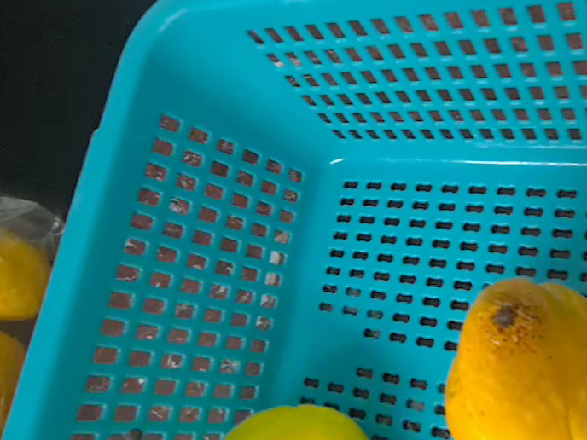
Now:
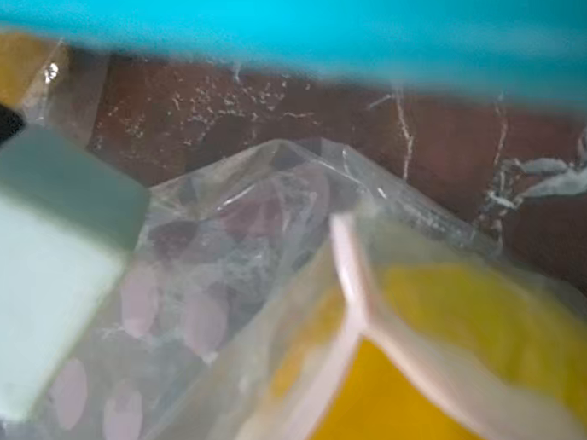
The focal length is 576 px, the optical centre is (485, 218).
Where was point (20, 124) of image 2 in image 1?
moved
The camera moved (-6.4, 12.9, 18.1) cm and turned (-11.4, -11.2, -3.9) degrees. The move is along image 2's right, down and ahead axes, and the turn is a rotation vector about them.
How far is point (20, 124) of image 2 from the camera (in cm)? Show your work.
In image 1: it moved, so can't triangulate
Depth by eye: about 8.3 cm
